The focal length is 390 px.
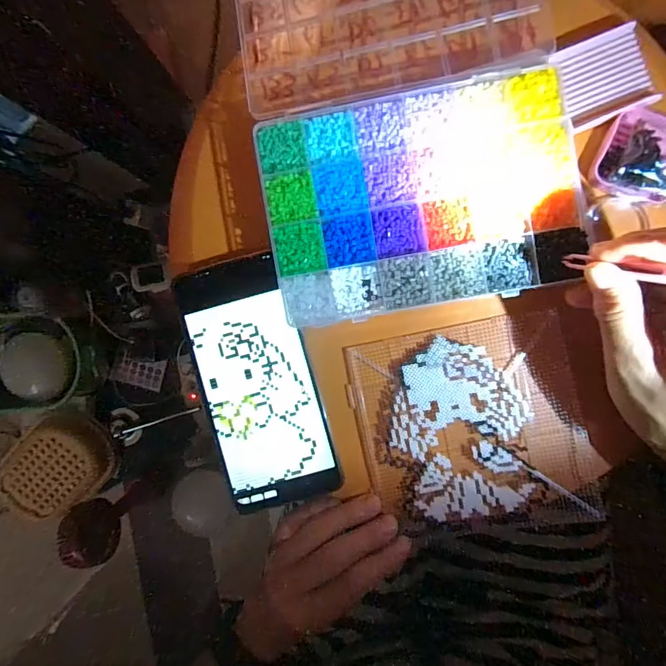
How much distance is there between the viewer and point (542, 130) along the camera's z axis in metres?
0.23

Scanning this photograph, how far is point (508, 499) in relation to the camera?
258 mm

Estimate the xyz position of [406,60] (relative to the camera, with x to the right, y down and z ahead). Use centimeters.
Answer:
(4.6, -17.2, 24.7)

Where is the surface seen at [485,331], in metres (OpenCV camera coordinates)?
(0.103, -0.001, 0.265)

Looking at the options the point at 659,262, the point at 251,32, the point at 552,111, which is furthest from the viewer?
the point at 251,32

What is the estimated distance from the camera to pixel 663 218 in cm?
24.4

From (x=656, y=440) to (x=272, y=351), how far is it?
0.741ft

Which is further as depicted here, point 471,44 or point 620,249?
point 471,44

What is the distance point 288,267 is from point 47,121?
365mm

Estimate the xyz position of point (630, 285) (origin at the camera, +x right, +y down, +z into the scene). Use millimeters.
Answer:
(152, -24, 200)

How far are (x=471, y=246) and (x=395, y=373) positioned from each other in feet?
0.31

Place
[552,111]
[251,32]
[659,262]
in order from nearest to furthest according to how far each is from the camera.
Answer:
1. [659,262]
2. [552,111]
3. [251,32]

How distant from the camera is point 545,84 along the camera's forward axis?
23.4cm

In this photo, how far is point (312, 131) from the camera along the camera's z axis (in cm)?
24.3

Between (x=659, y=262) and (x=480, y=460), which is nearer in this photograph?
(x=659, y=262)

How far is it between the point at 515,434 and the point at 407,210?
161mm

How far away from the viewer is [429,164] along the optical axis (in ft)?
0.79

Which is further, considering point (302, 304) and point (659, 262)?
point (302, 304)

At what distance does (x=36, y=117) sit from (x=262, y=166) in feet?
1.06

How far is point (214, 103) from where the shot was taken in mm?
267

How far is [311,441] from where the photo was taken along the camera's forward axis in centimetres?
26.2

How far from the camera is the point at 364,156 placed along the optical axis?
243mm

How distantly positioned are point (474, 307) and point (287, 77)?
19.4 centimetres
